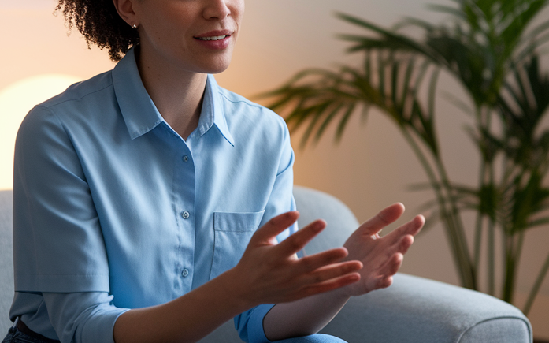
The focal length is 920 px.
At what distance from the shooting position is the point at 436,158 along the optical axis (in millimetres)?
2817

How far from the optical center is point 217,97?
1.53 metres

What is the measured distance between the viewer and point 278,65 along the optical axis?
3.05 metres

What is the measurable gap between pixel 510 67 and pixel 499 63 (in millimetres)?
65

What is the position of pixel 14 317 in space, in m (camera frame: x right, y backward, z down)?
(-0.38, -1.39, 0.21)

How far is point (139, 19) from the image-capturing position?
147 centimetres

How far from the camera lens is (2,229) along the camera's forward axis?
1.87 metres

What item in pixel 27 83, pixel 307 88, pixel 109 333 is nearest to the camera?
pixel 109 333

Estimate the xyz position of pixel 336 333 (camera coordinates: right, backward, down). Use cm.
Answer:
(13, -187, 32)

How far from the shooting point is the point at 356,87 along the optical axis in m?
2.81

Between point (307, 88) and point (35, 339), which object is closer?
point (35, 339)

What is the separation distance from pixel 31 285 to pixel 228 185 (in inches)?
13.4

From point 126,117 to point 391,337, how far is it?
674mm

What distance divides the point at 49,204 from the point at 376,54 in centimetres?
199

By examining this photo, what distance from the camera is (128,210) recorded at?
136cm

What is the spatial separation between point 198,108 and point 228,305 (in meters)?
0.46

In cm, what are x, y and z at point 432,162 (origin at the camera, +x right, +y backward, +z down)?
(57, -331, -3)

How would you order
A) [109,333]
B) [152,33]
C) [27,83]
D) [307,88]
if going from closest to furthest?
[109,333] < [152,33] < [27,83] < [307,88]

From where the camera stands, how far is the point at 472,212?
3349mm

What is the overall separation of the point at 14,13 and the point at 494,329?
174 cm

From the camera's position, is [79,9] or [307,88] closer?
[79,9]

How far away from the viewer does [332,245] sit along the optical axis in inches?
77.4

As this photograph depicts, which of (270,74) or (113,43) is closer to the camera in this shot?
(113,43)
